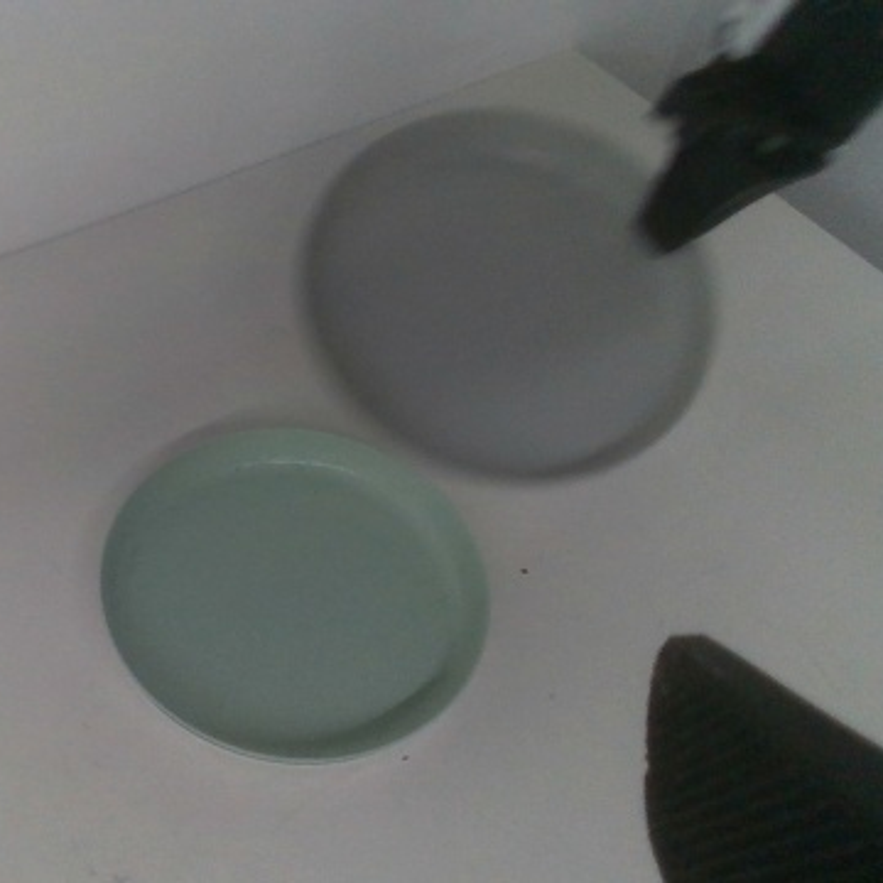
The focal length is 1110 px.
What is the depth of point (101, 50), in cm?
62.3
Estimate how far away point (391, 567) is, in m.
0.55
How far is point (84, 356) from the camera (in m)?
0.64
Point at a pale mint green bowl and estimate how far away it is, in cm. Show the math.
Location: (293, 584)
Edge pixels: (104, 596), (486, 596)
Size in the image = 486 - 104 = 382 px
Actual size ≈ 18.2 cm
Depth = focal length × actual size / size in the image = 1110 × 18.2 / 382 = 52.9 cm
